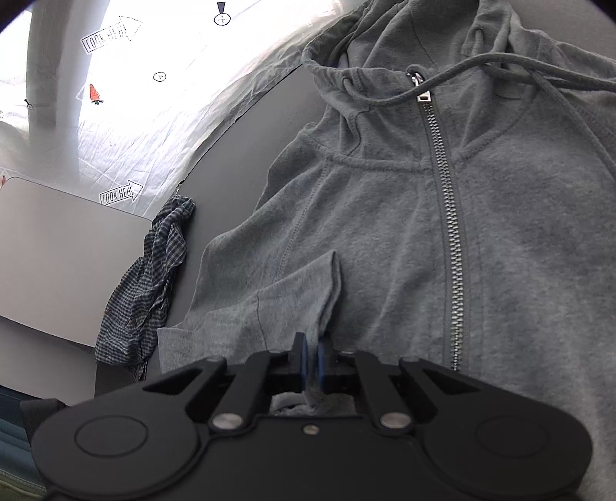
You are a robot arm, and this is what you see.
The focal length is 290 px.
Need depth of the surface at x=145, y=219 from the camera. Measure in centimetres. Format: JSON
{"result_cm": 73.9}
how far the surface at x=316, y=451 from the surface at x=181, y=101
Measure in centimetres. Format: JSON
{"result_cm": 67.0}
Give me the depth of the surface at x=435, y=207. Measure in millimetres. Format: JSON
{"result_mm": 138}
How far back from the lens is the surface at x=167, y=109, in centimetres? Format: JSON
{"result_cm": 51.5}
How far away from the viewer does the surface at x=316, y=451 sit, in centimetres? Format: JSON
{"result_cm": 4.8}
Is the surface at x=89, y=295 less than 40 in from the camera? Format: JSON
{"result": true}
